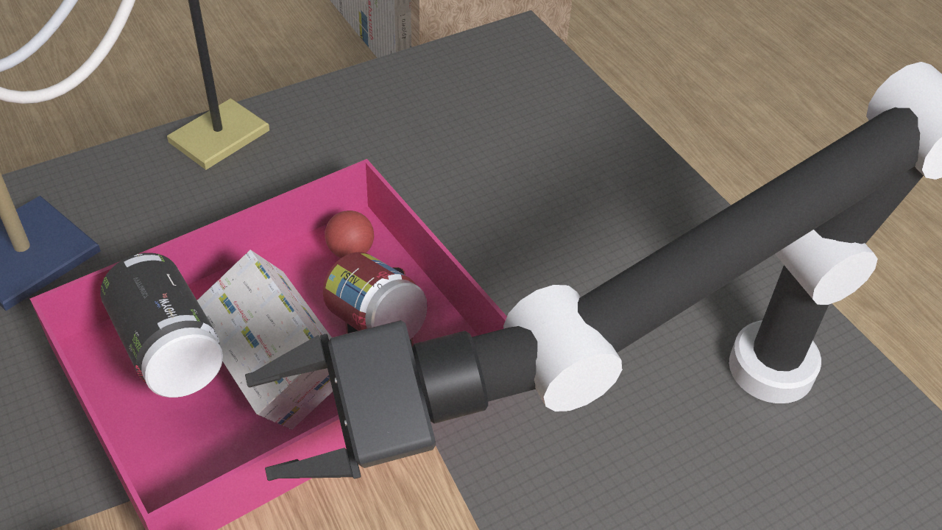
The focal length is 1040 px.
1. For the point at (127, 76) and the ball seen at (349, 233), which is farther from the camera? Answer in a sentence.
Seen from the camera, of the point at (127, 76) and the ball seen at (349, 233) the further one is the point at (127, 76).
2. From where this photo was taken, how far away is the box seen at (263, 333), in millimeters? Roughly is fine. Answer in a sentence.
The depth at the box seen at (263, 333) is 1039 mm.
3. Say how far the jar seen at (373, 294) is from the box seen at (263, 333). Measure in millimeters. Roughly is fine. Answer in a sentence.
Between the jar seen at (373, 294) and the box seen at (263, 333), the distance is 116 mm.
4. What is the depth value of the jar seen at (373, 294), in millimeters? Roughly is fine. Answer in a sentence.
The jar seen at (373, 294) sits 1055 mm from the camera.
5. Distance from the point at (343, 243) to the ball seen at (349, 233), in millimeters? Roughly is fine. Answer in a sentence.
The straight-line distance between the ball seen at (349, 233) and the point at (343, 243) is 13 mm.
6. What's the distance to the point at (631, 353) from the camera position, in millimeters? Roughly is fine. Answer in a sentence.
From where the picture was taken, the point at (631, 353) is about 1143 mm away.
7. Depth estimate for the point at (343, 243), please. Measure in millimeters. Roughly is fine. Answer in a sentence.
The point at (343, 243) lies at roughly 1178 mm from the camera.
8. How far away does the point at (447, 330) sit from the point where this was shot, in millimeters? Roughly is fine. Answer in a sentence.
The camera is separated from the point at (447, 330) by 1151 mm.
